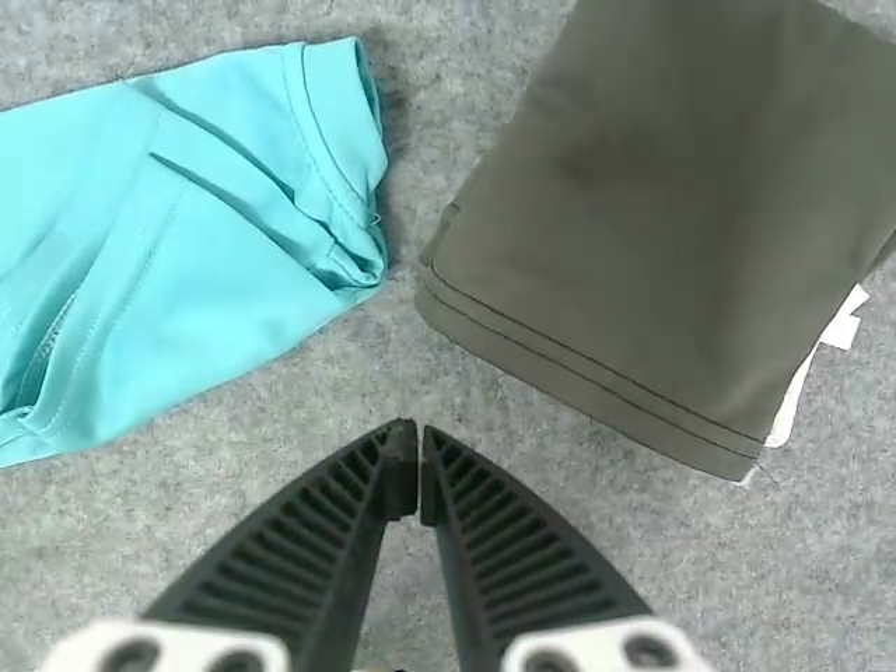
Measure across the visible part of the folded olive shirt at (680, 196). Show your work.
Actual size: about 13.5 cm
Endpoints: (523, 97), (843, 299)
Apparent size = sqrt((843 - 523)^2 + (299 - 97)^2) = 378 px
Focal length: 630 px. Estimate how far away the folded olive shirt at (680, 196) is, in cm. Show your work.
Depth = focal length * actual size / apparent size = 630 * 13.5 / 378 = 22.5 cm
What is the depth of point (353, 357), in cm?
27.0
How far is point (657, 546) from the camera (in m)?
0.285
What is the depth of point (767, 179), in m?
0.225
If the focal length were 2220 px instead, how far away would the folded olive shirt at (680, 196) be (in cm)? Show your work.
Depth = focal length * actual size / apparent size = 2220 * 13.5 / 378 = 79.3 cm
